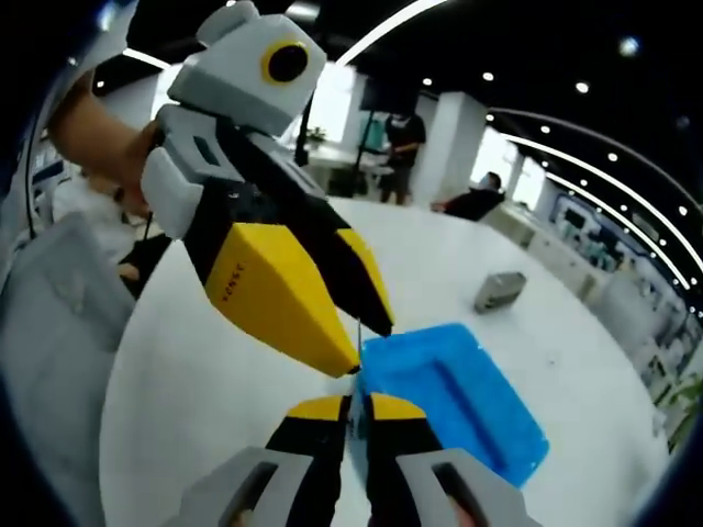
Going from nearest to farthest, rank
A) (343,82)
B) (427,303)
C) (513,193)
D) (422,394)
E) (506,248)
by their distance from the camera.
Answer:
1. (422,394)
2. (427,303)
3. (506,248)
4. (343,82)
5. (513,193)

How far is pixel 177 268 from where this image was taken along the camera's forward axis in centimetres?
27.1

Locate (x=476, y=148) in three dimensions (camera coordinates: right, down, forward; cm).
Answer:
(215.0, -229.9, 320.3)

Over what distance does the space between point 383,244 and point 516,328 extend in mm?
314

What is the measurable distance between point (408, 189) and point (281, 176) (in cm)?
253.9

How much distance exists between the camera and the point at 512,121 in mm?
2829

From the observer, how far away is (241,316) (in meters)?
0.06

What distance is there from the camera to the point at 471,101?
256.6cm

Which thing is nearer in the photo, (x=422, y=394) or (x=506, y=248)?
(x=422, y=394)

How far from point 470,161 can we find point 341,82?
259.8cm

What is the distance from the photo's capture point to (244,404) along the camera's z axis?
0.16m

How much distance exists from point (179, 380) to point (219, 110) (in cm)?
21.1

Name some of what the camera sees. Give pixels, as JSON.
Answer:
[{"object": "tweezers", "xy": [359, 352]}]

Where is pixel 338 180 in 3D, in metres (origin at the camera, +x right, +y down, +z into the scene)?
(-0.166, -1.113, 2.449)

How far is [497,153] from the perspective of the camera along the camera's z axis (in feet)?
12.31

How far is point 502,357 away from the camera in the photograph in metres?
0.27

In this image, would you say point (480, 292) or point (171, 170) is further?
point (480, 292)

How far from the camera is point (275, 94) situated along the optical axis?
88 mm
